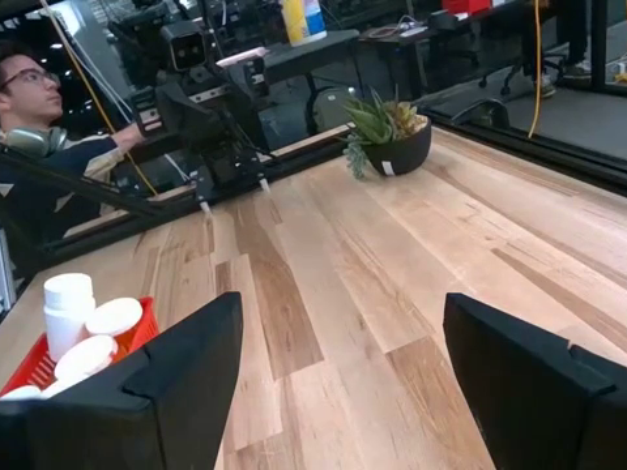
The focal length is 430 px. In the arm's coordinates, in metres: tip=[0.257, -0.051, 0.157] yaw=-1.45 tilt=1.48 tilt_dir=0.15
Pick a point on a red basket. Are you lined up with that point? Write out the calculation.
Red basket: at (33, 374)
Spot straight below the gripper: below the picture
Offset right in the picture ≈ -0.311 m
Offset up in the picture ≈ 0.194 m
Picture right, in the arm's axes = (cos(yaw), sin(yaw)) = (cos(-1.45), sin(-1.45)) = (0.121, -0.993)
Picture up, in the arm's axes = (-sin(yaw), cos(yaw)) = (0.993, 0.121)
Move = offset right × picture right + offset up × picture up = -0.311 × (0.121, -0.993) + 0.194 × (0.993, 0.121) = (0.155, 0.332) m
Goal = tip + move = (0.257, -0.051) + (0.155, 0.332) = (0.412, 0.281) m
Distance to move = √(0.155² + 0.332²) = 0.366 m
Lined up (within 0.02 m)? 0.366 ≥ 0.02, so no
